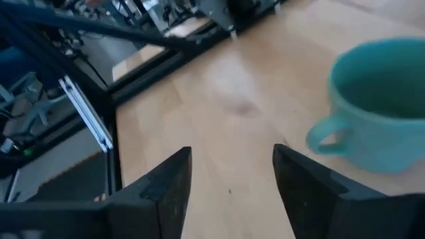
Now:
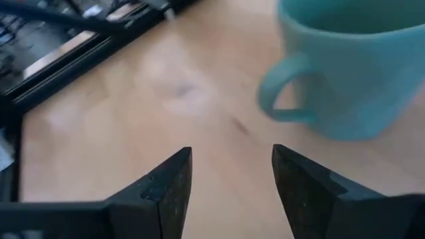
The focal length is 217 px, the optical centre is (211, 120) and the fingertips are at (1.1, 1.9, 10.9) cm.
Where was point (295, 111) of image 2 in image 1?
[334, 148]
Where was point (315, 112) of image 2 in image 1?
[350, 150]
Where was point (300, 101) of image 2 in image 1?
[339, 140]
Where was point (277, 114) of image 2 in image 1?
[322, 149]
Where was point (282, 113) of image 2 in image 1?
[326, 148]
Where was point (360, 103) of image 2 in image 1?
[382, 153]
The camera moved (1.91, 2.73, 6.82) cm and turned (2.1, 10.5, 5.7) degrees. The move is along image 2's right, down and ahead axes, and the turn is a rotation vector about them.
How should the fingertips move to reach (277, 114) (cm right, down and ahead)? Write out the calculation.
Same point in image 1: (322, 149)
Lens distortion: small
Corrected for the turn = (322, 149) rotated by (-2.1, -10.5, -5.7) degrees = (279, 146)
Disparity in y = 146 - 114 = 32 px
Pixels from centre = 146 - 120 = 26 px
Depth = (focal length · move down - pixels from centre · move ahead) / disparity = (217 · 2.73 - 26 · 6.82) / 32 = (592.41 - 177.32) / 32 = 415.09 / 32 = 13.0 cm
Right of the camera = (x - centre x) · depth / focal length = (277 - 211) · 13.0 / 217 = 4.0 cm
Down from the camera = (y - centre y) · depth / focal length = (114 - 120) · 13.0 / 217 = -0.4 cm
Offset = (right, down, depth) - fingertips = (4.0, -0.4, 13.0) - (1.1, 1.9, 10.9) = (2.9, -2.3, 2.1) cm
If I closed now, would that point be between the fingertips? no
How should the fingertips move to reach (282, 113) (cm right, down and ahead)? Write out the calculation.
Same point in image 1: (326, 148)
Lens distortion: small
Corrected for the turn = (326, 148) rotated by (-2.1, -10.5, -5.7) degrees = (282, 145)
Disparity in y = 145 - 113 = 32 px
Pixels from centre = 145 - 120 = 25 px
Depth = (focal length · move down - pixels from centre · move ahead) / disparity = (217 · 2.73 - 25 · 6.82) / 32 = (592.41 - 170.5) / 32 = 421.91 / 32 = 13.2 cm
Right of the camera = (x - centre x) · depth / focal length = (282 - 211) · 13.2 / 217 = 4.3 cm
Down from the camera = (y - centre y) · depth / focal length = (113 - 120) · 13.2 / 217 = -0.4 cm
Offset = (right, down, depth) - fingertips = (4.3, -0.4, 13.2) - (1.1, 1.9, 10.9) = (3.2, -2.3, 2.3) cm
If I closed now, would that point be between the fingertips? no
